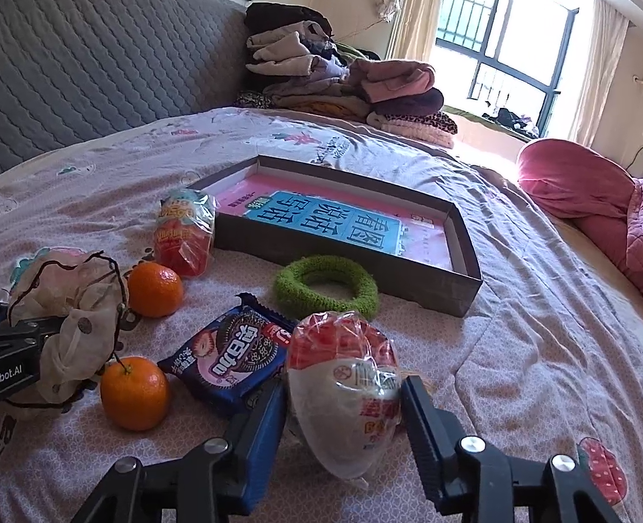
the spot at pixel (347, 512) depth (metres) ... 0.106
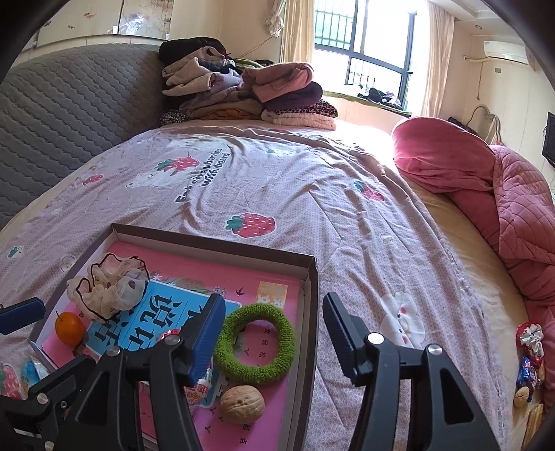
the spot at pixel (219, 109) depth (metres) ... 0.950
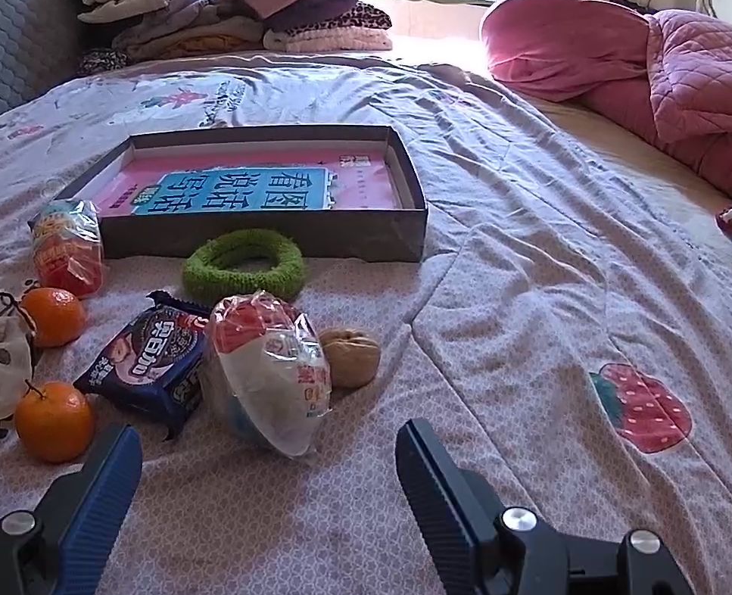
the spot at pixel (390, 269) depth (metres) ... 0.309
